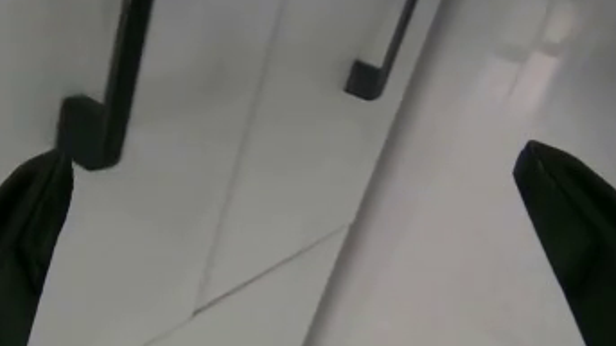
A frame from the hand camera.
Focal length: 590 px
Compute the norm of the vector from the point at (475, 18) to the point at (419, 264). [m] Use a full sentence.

In the real scene, the point at (475, 18) and the point at (419, 264) are separated by 0.273 m, point to point.

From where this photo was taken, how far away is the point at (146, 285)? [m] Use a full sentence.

In camera coordinates, the point at (146, 285) has a depth of 0.274 m.

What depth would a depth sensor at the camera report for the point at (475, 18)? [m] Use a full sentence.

The range from the camera to the point at (475, 18) is 0.436 m.

